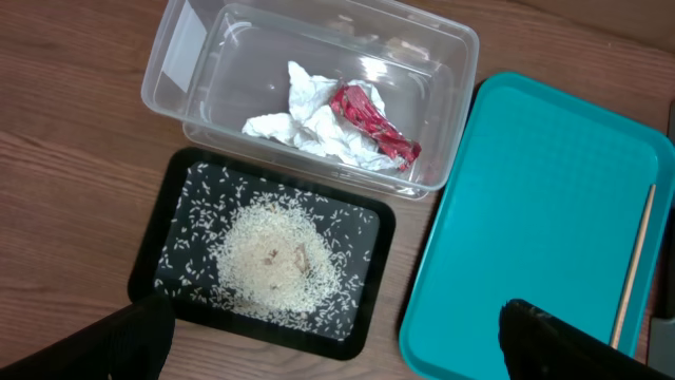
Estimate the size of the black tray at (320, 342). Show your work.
Real size ≈ 28.7 cm
Opposite edges: (150, 222), (377, 289)
Size in pixels = √((377 − 150)² + (289 − 222)²) = 237 px
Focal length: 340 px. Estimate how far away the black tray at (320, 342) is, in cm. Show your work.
Depth = focal length × real size / size in pixels = 340 × 28.7 / 237 = 41.2 cm
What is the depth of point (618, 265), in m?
0.465
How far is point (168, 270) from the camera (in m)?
0.410
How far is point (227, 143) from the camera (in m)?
0.427
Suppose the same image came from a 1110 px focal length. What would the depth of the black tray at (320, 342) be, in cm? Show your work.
Depth = focal length × real size / size in pixels = 1110 × 28.7 / 237 = 134.4 cm
